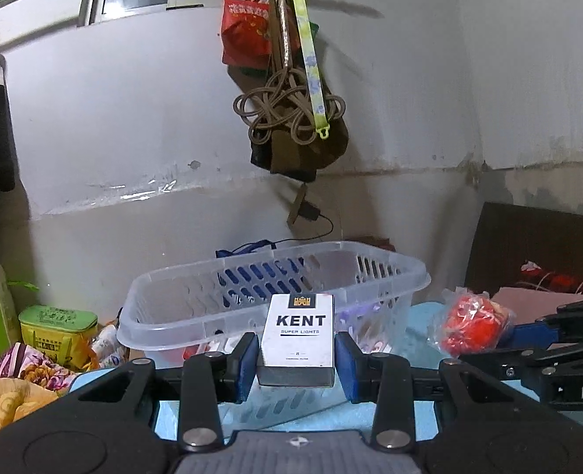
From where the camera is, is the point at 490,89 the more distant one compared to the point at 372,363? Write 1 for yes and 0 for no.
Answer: 1
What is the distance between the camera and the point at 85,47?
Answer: 33.1 inches
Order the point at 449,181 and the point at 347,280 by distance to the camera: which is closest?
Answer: the point at 347,280
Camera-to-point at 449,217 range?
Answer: 49.6 inches
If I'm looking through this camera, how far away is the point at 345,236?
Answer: 45.5 inches
